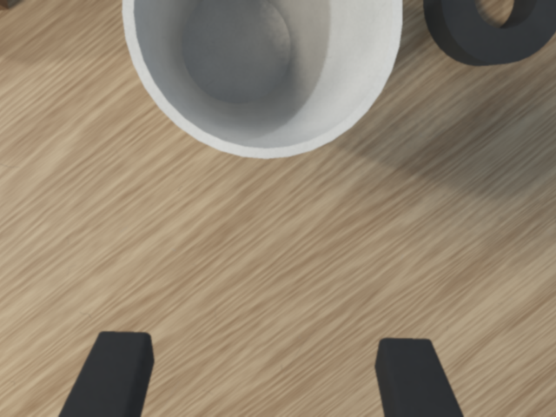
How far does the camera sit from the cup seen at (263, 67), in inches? 9.7 in.
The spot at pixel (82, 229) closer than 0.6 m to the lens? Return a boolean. True
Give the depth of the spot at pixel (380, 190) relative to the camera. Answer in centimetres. 27.4 cm.
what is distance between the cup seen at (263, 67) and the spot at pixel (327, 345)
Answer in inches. 5.9 in.
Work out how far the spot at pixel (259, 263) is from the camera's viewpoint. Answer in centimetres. 27.1 cm.
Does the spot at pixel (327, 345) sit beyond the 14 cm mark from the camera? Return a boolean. True
